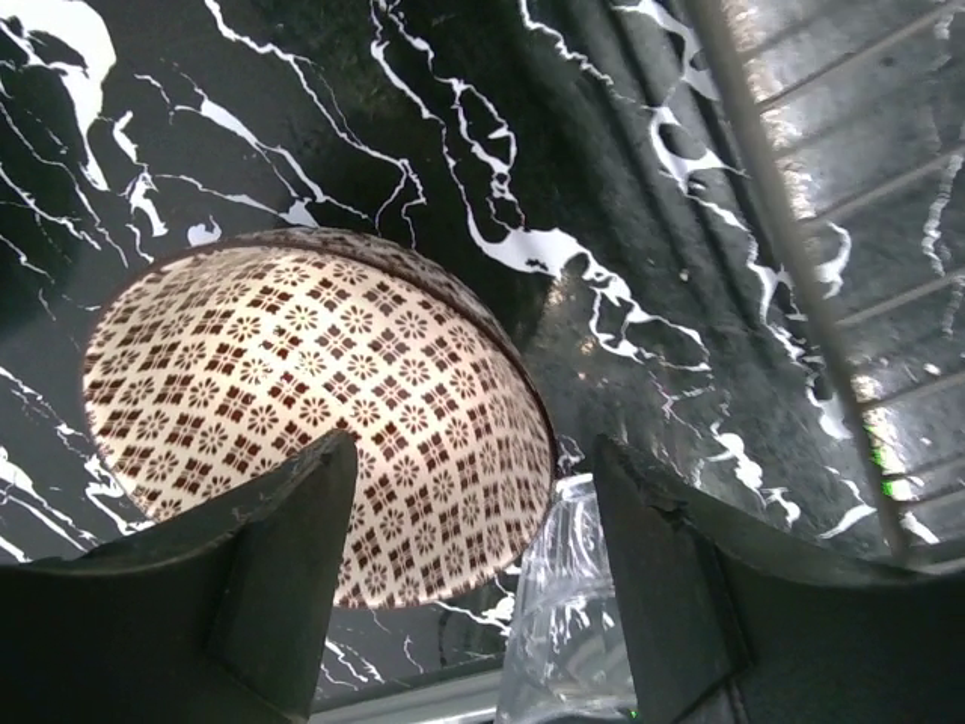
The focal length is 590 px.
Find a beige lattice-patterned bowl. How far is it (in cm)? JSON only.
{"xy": [257, 343], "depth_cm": 17.7}
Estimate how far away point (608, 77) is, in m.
0.15
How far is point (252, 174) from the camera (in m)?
0.17
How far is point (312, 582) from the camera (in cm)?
11.2
